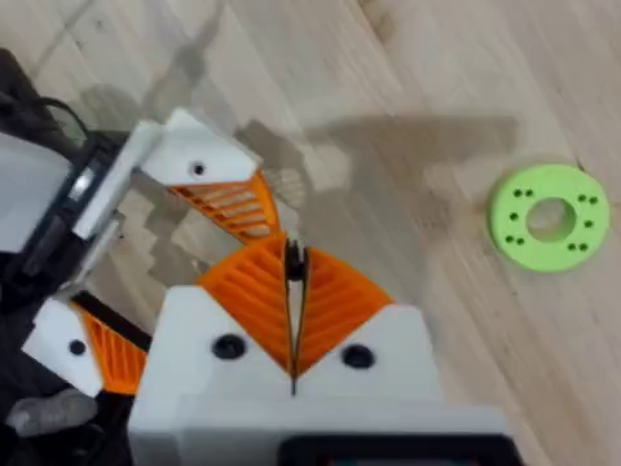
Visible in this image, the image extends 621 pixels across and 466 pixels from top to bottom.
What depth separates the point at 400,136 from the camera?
1.342 feet

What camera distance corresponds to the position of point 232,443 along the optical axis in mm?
111

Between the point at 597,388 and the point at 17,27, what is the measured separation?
61.9 cm

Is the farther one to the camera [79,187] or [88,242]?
[88,242]

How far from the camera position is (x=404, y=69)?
15.65 inches

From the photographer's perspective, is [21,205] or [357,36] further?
[357,36]

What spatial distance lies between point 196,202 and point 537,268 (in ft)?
0.957

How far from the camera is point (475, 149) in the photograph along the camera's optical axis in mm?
407

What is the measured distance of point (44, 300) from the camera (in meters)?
0.270

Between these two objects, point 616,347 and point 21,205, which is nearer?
point 21,205

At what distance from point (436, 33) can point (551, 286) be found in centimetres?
23.8

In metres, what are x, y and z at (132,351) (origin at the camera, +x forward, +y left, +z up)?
(0.278, 0.106, -0.071)

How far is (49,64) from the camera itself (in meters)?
0.419

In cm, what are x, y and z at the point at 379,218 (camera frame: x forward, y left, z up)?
(42.5, -6.1, 1.3)

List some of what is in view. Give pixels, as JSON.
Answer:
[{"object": "thin dark screw", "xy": [295, 263]}]

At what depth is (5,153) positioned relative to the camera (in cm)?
20.4

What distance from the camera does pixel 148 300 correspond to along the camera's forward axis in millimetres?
460

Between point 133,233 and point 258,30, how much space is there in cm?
22.0
